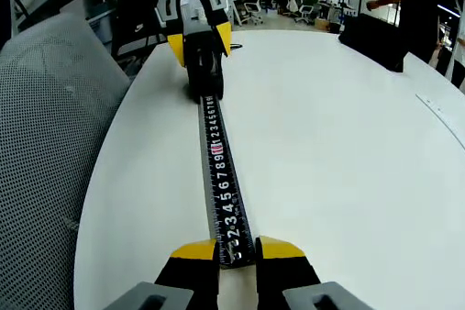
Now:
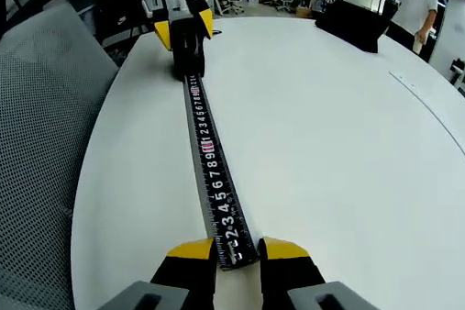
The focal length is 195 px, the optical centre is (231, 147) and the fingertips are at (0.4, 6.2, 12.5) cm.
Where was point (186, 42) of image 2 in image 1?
[201, 60]
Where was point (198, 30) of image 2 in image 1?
[215, 46]
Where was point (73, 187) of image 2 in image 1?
[80, 201]
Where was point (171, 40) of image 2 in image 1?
[185, 57]
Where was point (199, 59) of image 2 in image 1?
[217, 79]
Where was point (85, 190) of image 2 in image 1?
[92, 202]
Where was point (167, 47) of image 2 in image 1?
[181, 63]
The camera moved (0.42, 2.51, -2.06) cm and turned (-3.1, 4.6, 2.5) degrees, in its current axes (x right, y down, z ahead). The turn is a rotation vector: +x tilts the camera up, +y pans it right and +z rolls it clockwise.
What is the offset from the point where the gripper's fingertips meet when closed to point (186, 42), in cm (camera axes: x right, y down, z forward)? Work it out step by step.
Same point in image 1: (201, 60)
Lens distortion: too large to triangulate
Estimated depth: about 23.6 cm
Right of the camera: about -6.2 cm
Down from the camera: about -14.5 cm
From the fingertips = (right, down, depth) - fingertips = (-6.2, -14.5, 23.6) - (0.4, 6.2, 12.5) = (-6.6, -20.7, 11.1) cm
If I closed now, would that point be between the fingertips? no
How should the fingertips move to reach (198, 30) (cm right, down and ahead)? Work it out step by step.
Same point in image 1: (215, 46)
Lens distortion: too large to triangulate
Estimated depth: about 24.2 cm
Right of the camera: about -4.8 cm
Down from the camera: about -16.9 cm
From the fingertips = (right, down, depth) - fingertips = (-4.8, -16.9, 24.2) - (0.4, 6.2, 12.5) = (-5.2, -23.1, 11.7) cm
If I closed now, would that point be between the fingertips? no
